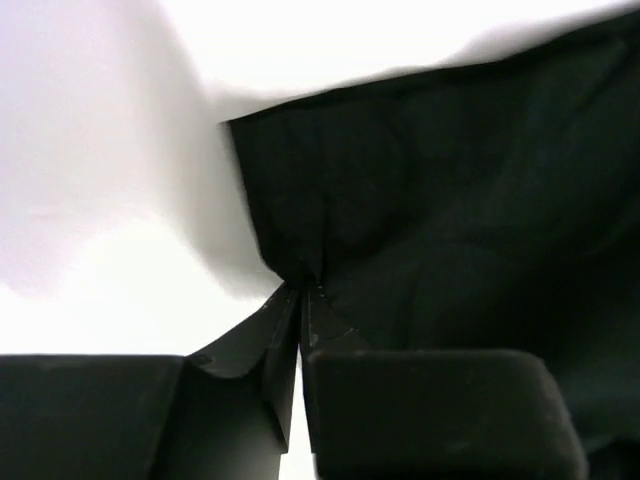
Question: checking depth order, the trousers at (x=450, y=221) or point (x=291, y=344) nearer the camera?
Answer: Of point (x=291, y=344) and the trousers at (x=450, y=221), the one nearer the lens is point (x=291, y=344).

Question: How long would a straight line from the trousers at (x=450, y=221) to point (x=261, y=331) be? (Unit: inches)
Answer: The 3D distance between the trousers at (x=450, y=221) and point (x=261, y=331) comes to 4 inches.

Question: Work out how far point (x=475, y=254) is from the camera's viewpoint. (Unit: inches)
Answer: From where the picture was taken, point (x=475, y=254) is about 6 inches away.

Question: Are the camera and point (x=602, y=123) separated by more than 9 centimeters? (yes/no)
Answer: Yes

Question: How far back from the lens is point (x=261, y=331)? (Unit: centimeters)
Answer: Point (x=261, y=331) has a depth from the camera of 9 centimeters.

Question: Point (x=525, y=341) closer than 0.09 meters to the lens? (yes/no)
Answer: No

